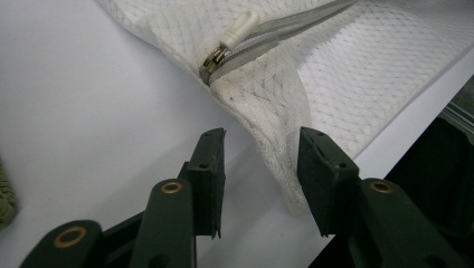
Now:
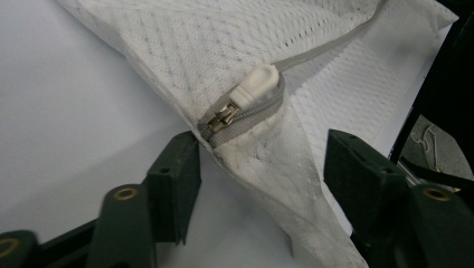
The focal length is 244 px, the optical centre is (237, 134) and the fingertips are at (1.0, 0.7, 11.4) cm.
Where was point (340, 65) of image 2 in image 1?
[364, 29]
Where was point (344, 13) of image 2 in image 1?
out of view
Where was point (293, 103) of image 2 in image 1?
[303, 72]
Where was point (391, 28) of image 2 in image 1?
out of view
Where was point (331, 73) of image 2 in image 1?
[351, 38]
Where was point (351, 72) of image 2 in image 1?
[379, 37]
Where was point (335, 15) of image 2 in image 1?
out of view
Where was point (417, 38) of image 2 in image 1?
out of view
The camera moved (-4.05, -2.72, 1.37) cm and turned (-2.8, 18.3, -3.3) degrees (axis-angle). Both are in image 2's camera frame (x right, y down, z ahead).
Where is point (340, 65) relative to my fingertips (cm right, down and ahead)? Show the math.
In image 1: (364, 29)
Lens distortion: small
Corrected for the turn = (364, 29) rotated by (2.8, -18.3, 3.3) degrees = (283, 31)
Disparity in x = 283 - 340 = -57 px
Pixels from centre = 283 - 237 = 46 px
Depth = (focal length * move right - pixels from centre * move ahead) / disparity = (244 * (-4.05) - 46 * 1.37) / (-57) = (-988.2 - 63.02) / (-57) = -1051.22 / (-57) = 18.4 cm
Right of the camera: about 7.9 cm
Down from the camera: about -5.3 cm
From the fingertips = (right, down, depth) - fingertips = (7.9, -5.3, 18.4) - (1.0, 0.7, 11.4) = (6.9, -6.0, 7.0) cm
Would the fingertips close on that exact spot? no
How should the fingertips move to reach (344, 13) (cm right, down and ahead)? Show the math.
In image 1: out of view, so can't triangulate
Estimated depth: about 20.3 cm
Right of the camera: about 9.1 cm
Down from the camera: about -10.2 cm
From the fingertips = (right, down, depth) - fingertips = (9.1, -10.2, 20.3) - (1.0, 0.7, 11.4) = (8.1, -10.9, 8.9) cm
Would the fingertips close on that exact spot? no
